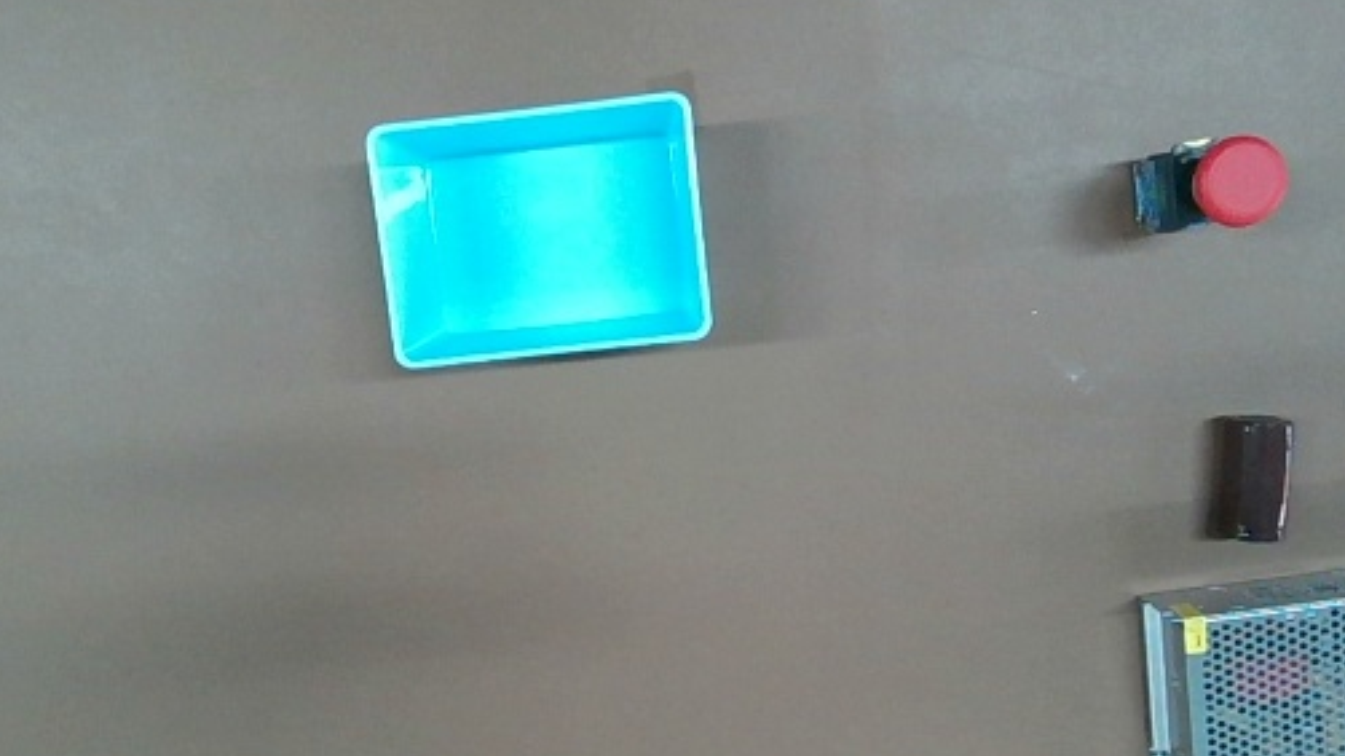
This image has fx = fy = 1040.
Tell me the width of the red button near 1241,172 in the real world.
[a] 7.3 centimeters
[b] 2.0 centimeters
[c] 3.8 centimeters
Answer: [c]
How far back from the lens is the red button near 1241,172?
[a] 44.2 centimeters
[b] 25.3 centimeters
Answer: [a]
